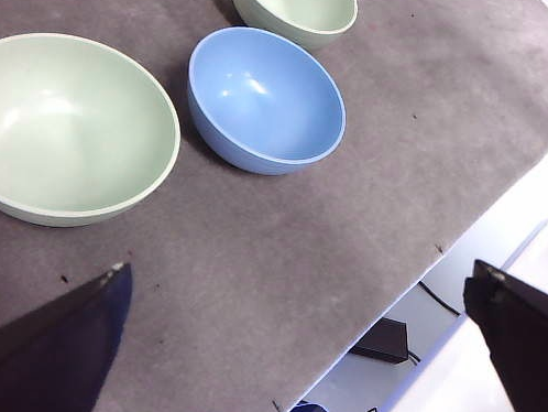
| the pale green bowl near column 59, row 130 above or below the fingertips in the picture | above |
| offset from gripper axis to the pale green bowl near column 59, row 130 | 17.3 centimeters left, then 2.2 centimeters down |
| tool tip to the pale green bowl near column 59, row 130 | 29.1 centimeters |
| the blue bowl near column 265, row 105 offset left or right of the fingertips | 3.4 centimeters left |
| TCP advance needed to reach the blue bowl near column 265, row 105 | 34.0 centimeters |
